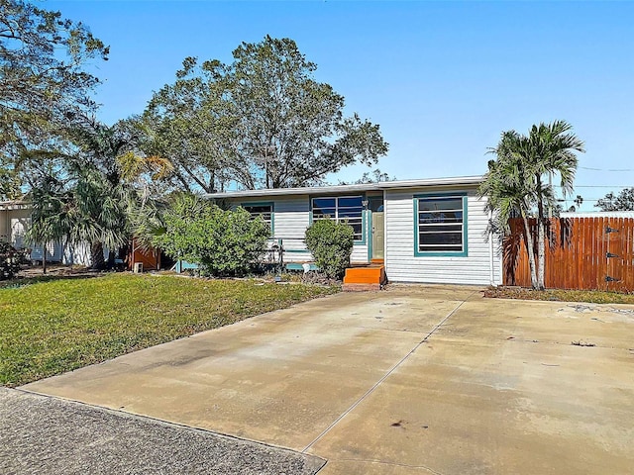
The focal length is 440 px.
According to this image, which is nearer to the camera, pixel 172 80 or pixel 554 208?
pixel 554 208

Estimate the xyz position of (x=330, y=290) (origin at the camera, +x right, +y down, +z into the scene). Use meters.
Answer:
(0.31, 1.25, 10.38)

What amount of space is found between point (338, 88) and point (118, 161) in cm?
1211

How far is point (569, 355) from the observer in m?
4.79

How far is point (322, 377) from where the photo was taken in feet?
13.7

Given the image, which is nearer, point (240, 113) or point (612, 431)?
point (612, 431)

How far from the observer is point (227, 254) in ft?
38.5

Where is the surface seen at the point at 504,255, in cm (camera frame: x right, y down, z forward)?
(459, 45, 1079)

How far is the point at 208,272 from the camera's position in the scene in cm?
1230

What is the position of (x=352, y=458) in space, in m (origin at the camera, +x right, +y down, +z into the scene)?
(0.21, 1.34, 2.67)

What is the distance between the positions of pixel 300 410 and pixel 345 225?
8502 mm

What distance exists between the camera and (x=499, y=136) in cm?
995

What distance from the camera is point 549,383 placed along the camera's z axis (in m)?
3.95

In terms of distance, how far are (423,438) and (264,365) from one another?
6.97 feet

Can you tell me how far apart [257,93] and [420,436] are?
66.3ft

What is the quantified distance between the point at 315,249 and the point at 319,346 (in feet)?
21.0

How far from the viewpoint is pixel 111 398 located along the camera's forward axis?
148 inches

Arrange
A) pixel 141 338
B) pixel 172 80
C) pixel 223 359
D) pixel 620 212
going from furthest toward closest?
pixel 172 80 → pixel 620 212 → pixel 141 338 → pixel 223 359

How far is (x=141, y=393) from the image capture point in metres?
3.86

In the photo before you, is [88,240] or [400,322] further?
[88,240]

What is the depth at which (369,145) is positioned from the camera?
2328 cm

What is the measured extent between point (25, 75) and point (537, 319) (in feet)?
47.5

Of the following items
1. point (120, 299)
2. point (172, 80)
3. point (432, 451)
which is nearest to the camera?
point (432, 451)
